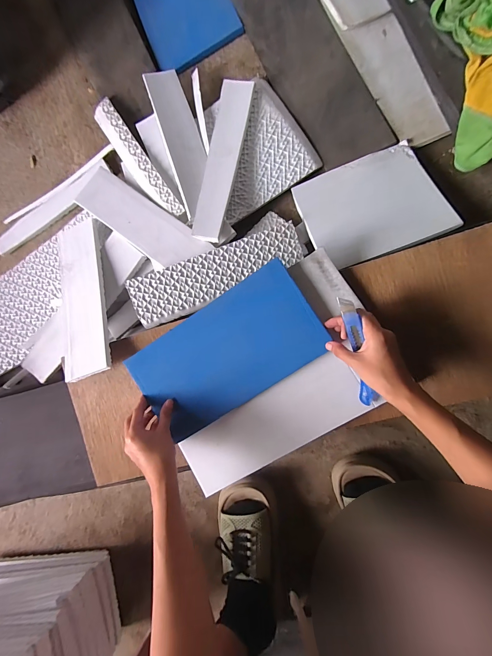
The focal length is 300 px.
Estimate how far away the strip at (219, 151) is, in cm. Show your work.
Edge pixels: (240, 80), (204, 240)
Actual size: about 27.5 cm
Size in pixels = sqrt((240 - 204)^2 + (240 - 80)^2) = 164 px
Distance = focal length * actual size / size in pixels = 300 * 27.5 / 164 = 50.3 cm
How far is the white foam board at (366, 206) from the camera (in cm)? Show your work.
Edge pixels: (308, 235), (436, 185)
Actual size: about 21.7 cm
Size in pixels = sqrt((436 - 308)^2 + (235 - 185)^2) = 137 px
Distance = focal length * actual size / size in pixels = 300 * 21.7 / 137 = 47.5 cm
